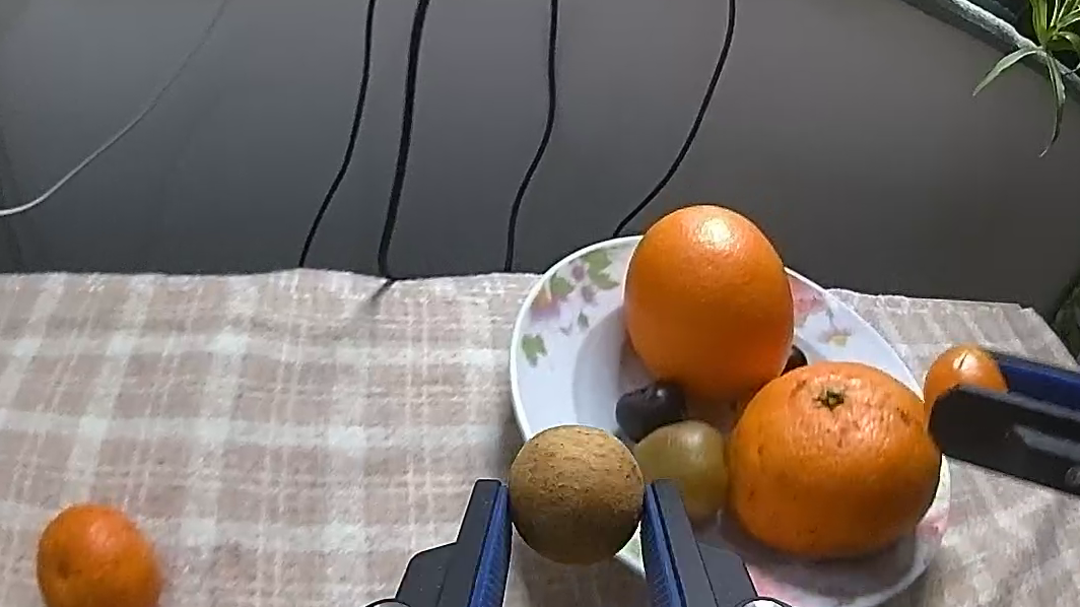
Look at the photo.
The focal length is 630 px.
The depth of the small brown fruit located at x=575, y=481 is 110 mm.
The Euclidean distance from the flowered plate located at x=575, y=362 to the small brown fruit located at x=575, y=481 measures 116 mm.
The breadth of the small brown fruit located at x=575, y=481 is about 25 mm.
